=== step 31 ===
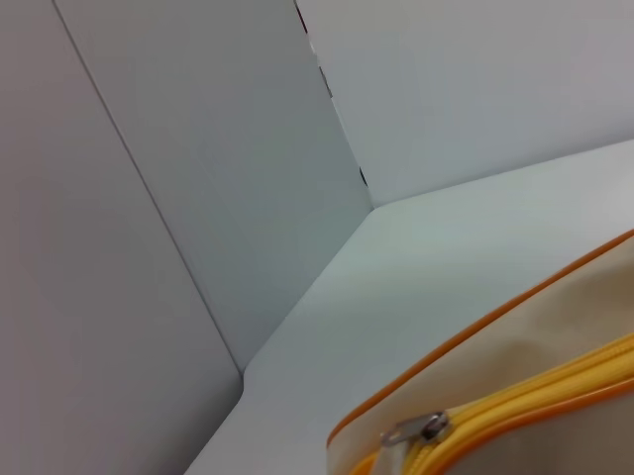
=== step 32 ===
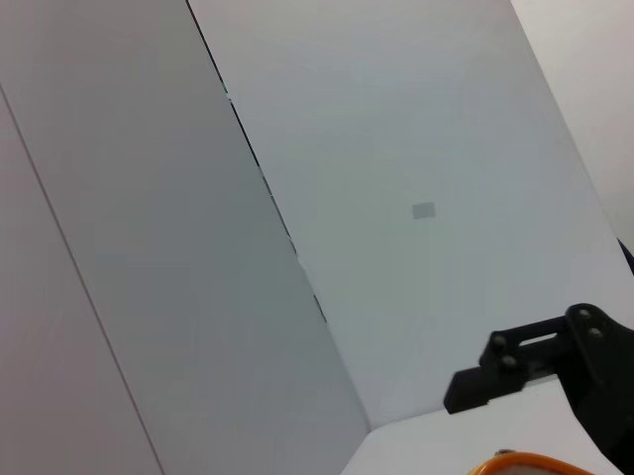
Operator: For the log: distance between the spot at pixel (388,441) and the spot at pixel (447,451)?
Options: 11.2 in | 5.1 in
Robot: 5.1 in
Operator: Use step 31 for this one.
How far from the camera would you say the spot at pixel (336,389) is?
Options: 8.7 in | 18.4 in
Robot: 18.4 in
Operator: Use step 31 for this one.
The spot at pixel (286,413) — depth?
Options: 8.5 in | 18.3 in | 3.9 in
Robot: 18.3 in
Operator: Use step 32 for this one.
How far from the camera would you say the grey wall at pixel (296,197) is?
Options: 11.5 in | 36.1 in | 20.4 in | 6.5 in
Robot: 36.1 in
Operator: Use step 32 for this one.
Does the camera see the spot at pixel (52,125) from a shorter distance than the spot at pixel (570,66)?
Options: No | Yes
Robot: Yes
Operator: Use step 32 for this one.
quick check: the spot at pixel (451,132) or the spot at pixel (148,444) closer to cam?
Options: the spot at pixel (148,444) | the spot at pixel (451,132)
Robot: the spot at pixel (148,444)
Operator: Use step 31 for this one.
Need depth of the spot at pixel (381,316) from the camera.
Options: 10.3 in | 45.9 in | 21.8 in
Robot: 21.8 in
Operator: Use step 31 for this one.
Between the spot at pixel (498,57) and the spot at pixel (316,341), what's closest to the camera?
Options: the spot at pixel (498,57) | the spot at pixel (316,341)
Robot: the spot at pixel (316,341)
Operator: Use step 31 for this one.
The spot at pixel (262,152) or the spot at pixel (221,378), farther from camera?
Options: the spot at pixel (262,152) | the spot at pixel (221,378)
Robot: the spot at pixel (262,152)
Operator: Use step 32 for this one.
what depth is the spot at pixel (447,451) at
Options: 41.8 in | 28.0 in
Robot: 28.0 in
